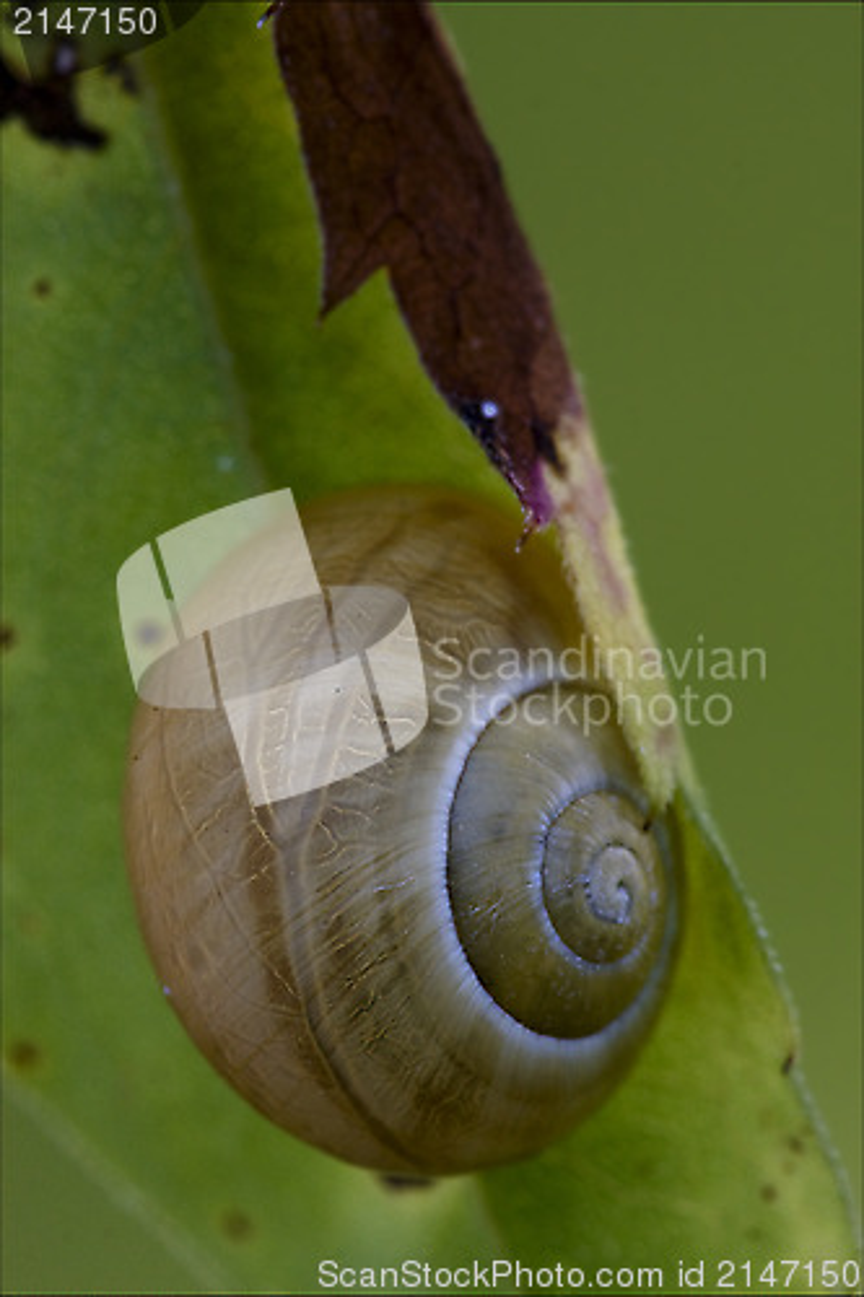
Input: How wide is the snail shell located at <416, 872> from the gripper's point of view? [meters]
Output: 0.018 meters
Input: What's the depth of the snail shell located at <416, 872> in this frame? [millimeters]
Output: 61 millimeters
